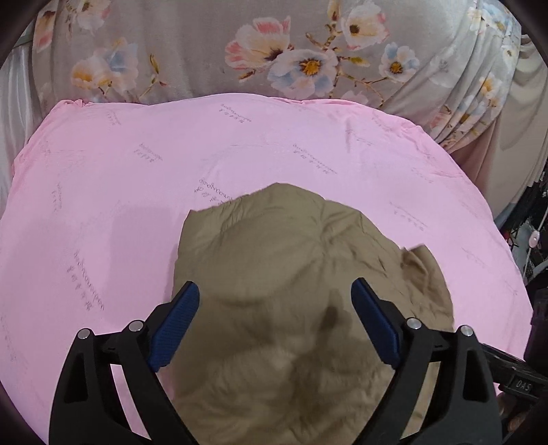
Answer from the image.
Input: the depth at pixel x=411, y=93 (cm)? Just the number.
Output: 55.5
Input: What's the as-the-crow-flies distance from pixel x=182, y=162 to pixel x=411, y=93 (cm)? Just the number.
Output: 80.1
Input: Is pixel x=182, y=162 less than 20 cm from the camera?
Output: no
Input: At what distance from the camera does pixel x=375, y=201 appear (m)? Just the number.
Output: 0.383
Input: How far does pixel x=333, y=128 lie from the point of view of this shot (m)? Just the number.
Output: 0.543
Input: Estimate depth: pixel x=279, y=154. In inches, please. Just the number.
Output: 16.7
